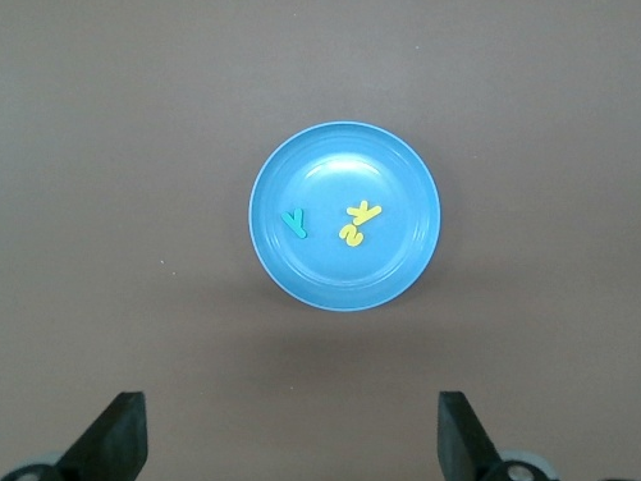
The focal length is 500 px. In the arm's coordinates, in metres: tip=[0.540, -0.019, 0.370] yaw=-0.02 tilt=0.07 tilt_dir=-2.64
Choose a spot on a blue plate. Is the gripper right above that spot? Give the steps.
Blue plate: pixel (344, 209)
Spot straight below the gripper: (335, 231)
Offset right in the picture: about 0.011 m
Offset up in the picture: about 0.023 m
Picture right, in the arm's axes = (cos(yaw), sin(yaw)) = (cos(-0.02), sin(-0.02)) = (1.000, -0.020)
Picture up, in the arm's axes = (-sin(yaw), cos(yaw)) = (0.020, 1.000)
Move = offset right * picture right + offset up * picture up = 0.011 * (1.000, -0.020) + 0.023 * (0.020, 1.000) = (0.011, 0.023) m
New position = tip + move = (0.540, -0.019) + (0.011, 0.023) = (0.551, 0.004) m
Length of the move = sqrt(0.011^2 + 0.023^2) = 0.025 m
Lined up (within 0.02 m)? 0.025 >= 0.02, so no
